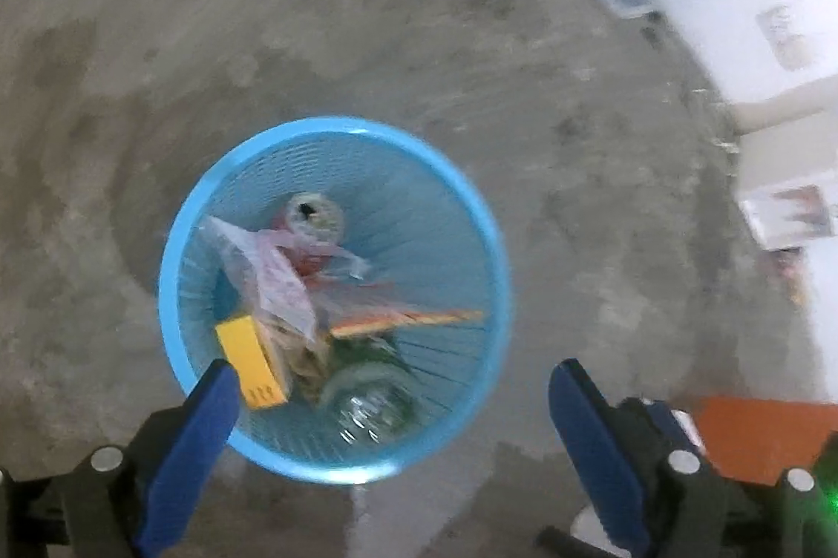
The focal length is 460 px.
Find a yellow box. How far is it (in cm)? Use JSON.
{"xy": [238, 335], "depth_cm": 29.5}
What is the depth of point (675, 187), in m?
0.817
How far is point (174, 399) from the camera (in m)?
0.410
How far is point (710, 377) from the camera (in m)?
0.816
